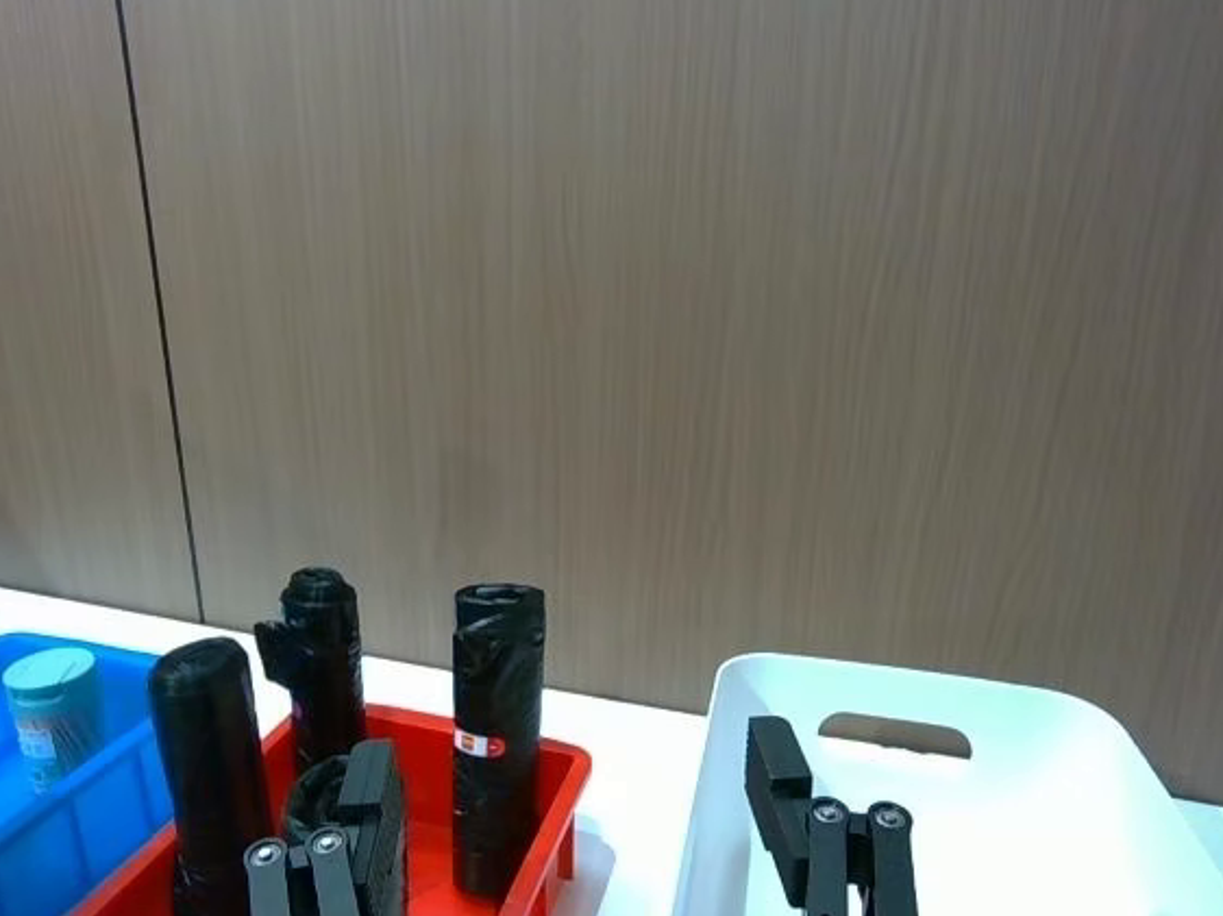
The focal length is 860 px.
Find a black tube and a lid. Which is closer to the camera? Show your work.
Black tube: pixel (501, 621), depth ≈ 41.3 cm
Lid: pixel (51, 671), depth ≈ 50.3 cm
Comparison: 41.3 < 50.3
Answer: black tube
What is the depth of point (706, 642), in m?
0.60
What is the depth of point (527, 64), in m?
0.53
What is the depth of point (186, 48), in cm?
58.9
